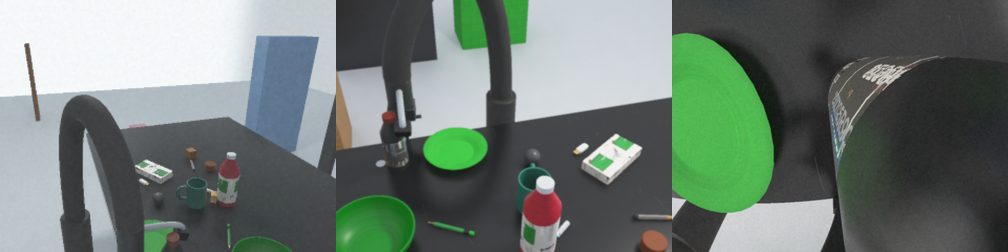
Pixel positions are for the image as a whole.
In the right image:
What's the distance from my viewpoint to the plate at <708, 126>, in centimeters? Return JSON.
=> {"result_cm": 11.2}
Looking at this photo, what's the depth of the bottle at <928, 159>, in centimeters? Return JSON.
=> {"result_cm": 1.4}
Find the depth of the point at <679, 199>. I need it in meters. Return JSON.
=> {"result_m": 0.987}
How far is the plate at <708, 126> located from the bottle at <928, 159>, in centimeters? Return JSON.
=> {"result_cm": 14.9}
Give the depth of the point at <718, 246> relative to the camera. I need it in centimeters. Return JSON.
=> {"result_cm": 124.5}
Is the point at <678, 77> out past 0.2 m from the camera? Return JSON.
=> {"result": false}
